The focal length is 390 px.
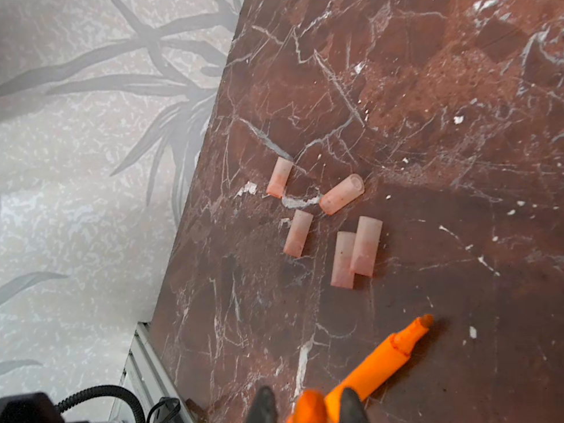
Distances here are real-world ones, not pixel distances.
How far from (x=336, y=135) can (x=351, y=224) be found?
83mm

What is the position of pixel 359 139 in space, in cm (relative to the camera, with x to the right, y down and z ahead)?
(6.2, -5.5, 30.5)

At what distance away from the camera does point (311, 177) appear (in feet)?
1.15

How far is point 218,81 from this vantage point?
2.346ft

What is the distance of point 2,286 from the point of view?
1.947ft

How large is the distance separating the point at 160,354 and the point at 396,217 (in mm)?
437

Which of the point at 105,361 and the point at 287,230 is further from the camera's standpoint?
the point at 105,361

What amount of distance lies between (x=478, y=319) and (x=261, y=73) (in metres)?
0.41

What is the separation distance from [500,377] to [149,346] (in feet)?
1.73

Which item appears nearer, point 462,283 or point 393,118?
point 462,283

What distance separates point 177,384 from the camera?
48.8cm

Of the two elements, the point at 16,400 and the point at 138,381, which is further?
the point at 138,381

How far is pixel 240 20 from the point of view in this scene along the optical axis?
2.104ft

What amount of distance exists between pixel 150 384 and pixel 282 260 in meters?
0.32

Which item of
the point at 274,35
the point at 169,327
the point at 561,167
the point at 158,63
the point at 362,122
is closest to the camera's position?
the point at 561,167

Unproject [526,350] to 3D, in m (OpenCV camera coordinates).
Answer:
(0.109, 0.057, 0.172)

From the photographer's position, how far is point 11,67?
568 millimetres

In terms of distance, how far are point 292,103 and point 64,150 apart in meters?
0.40

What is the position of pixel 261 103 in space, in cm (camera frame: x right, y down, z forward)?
(-2.5, -12.9, 48.6)

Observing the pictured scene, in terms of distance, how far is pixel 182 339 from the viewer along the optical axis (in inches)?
19.99

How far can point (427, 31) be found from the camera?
0.27 metres

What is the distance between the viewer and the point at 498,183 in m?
0.20

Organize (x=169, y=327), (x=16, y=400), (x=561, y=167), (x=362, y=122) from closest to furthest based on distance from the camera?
(x=16, y=400) < (x=561, y=167) < (x=362, y=122) < (x=169, y=327)
